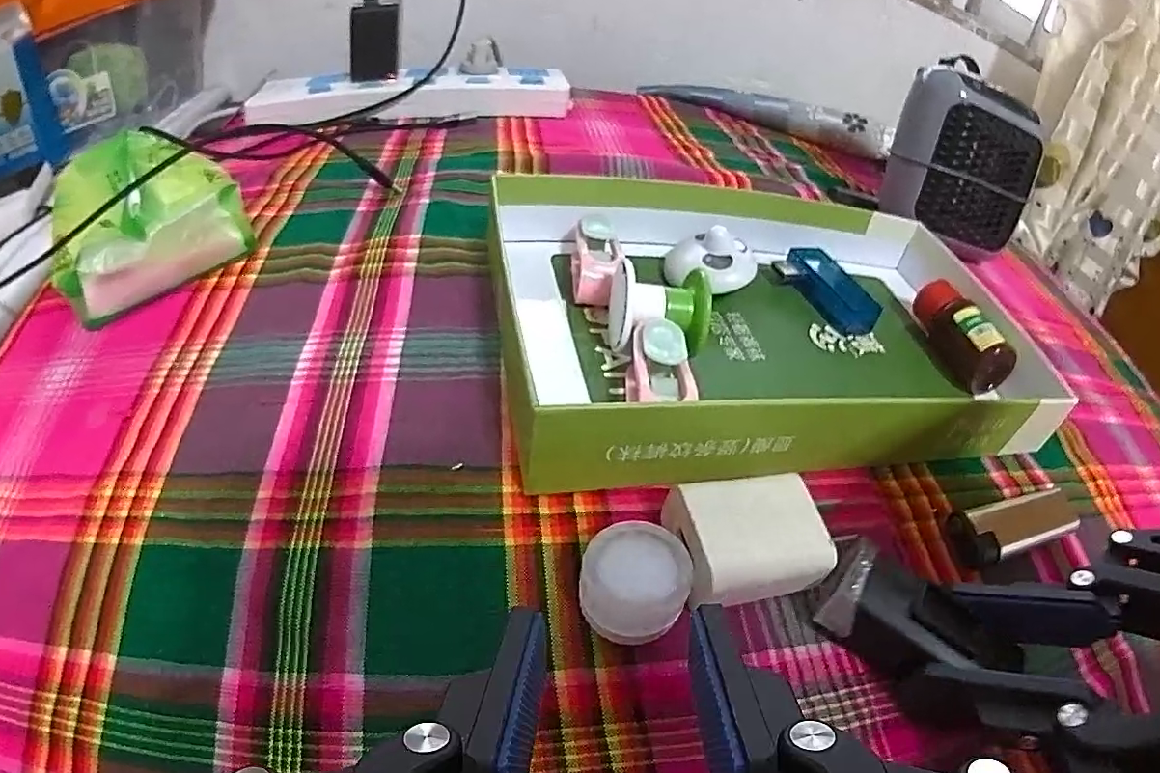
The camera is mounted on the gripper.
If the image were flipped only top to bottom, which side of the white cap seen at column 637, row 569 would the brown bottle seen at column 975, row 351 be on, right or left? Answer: right
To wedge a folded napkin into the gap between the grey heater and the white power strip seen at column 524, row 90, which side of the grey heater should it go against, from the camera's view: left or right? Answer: left
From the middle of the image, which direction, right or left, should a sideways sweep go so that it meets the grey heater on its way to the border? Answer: right
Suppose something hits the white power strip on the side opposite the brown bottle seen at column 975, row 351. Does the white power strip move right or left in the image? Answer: right
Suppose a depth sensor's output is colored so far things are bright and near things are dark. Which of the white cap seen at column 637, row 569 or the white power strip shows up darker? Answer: the white cap
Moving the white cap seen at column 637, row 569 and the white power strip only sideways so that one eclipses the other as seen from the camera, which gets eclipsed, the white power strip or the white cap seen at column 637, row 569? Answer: the white power strip
